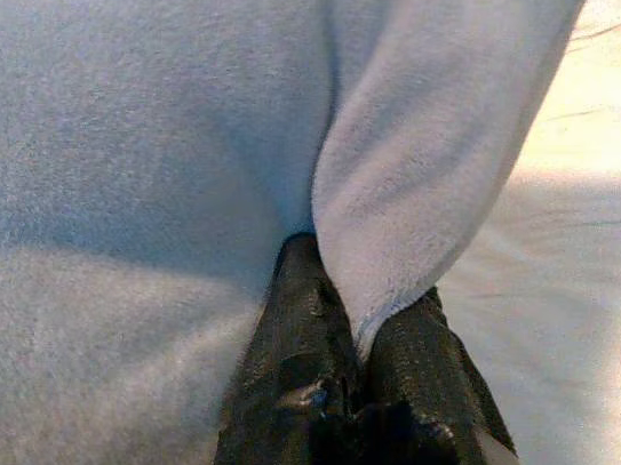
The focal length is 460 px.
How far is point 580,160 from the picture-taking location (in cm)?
31.0

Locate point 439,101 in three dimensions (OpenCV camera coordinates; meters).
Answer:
(0.021, -0.022, 0.077)

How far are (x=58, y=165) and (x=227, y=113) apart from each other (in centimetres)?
2.6

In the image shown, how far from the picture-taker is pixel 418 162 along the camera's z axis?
0.077 m

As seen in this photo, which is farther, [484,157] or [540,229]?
[540,229]

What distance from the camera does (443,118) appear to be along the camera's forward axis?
0.252ft

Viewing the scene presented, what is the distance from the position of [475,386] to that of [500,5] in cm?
6.2

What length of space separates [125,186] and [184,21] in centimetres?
2.7

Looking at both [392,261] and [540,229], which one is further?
[540,229]

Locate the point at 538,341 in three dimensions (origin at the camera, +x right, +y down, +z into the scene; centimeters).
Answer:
(11.4, 5.4, 23.3)

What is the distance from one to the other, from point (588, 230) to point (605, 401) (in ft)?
0.343

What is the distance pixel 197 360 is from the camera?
2.80 inches

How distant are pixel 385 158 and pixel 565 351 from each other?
19.5 centimetres

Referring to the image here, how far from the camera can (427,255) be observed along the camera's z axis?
7.3 centimetres

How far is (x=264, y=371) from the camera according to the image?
0.208 feet

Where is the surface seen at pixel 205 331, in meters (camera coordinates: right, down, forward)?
(-0.017, 0.016, 0.075)

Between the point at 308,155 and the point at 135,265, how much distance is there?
36 mm

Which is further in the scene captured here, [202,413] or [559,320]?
[559,320]

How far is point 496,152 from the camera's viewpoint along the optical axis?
0.260ft

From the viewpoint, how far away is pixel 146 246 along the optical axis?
73 millimetres

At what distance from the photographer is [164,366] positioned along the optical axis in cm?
6.8
